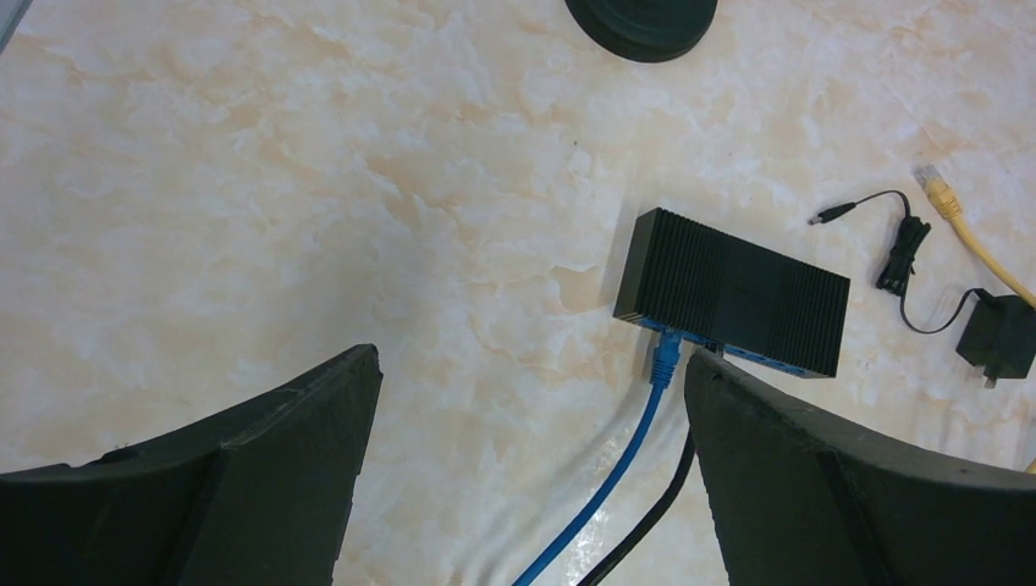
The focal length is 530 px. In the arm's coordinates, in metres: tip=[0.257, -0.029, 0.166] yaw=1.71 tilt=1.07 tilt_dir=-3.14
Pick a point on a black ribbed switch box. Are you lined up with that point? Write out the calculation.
Black ribbed switch box: pixel (714, 287)
Where the gripper would land, going straight down: (460, 375)
Gap right in the image ≈ 0.142 m
Gap up in the image ≈ 0.051 m
Image right, in the arm's axes = (cos(yaw), sin(yaw)) = (cos(1.71), sin(1.71)) = (-0.139, 0.990)
Image up, in the arm's axes = (-sin(yaw), cos(yaw)) = (-0.990, -0.139)
Move = gap right × image right + gap up × image up = 0.142 × (-0.139, 0.990) + 0.051 × (-0.990, -0.139) = (-0.070, 0.133) m
New position = tip + move = (0.257, -0.029) + (-0.070, 0.133) = (0.187, 0.104) m
Distance to move = √((-0.070)² + 0.133²) = 0.150 m
Lined up (within 0.02 m)? 0.150 ≥ 0.02, so no
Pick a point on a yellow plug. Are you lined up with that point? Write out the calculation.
Yellow plug: pixel (943, 200)
Where the gripper would land, going straight down: (460, 375)
Gap right in the image ≈ 0.350 m
Gap up in the image ≈ 0.130 m
Image right, in the arm's axes = (cos(yaw), sin(yaw)) = (cos(1.71), sin(1.71)) = (-0.139, 0.990)
Image up, in the arm's axes = (-sin(yaw), cos(yaw)) = (-0.990, -0.139)
Move = gap right × image right + gap up × image up = 0.350 × (-0.139, 0.990) + 0.130 × (-0.990, -0.139) = (-0.177, 0.328) m
New position = tip + move = (0.257, -0.029) + (-0.177, 0.328) = (0.080, 0.299) m
Distance to move = √((-0.177)² + 0.328²) = 0.373 m
Lined up (within 0.02 m)? 0.373 ≥ 0.02, so no
